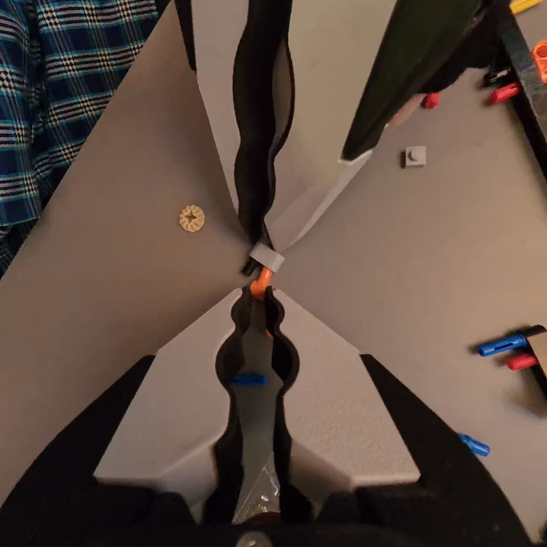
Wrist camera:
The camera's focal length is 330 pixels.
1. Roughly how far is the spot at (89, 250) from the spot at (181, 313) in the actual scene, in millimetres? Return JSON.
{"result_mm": 60}
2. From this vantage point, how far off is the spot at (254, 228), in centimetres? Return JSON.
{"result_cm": 14.9}
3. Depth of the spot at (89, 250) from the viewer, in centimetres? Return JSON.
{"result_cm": 17.2}
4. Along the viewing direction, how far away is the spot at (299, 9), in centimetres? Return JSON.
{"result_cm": 8.6}
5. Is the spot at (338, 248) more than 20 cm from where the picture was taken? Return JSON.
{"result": false}
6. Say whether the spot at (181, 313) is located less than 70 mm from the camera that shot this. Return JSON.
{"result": false}
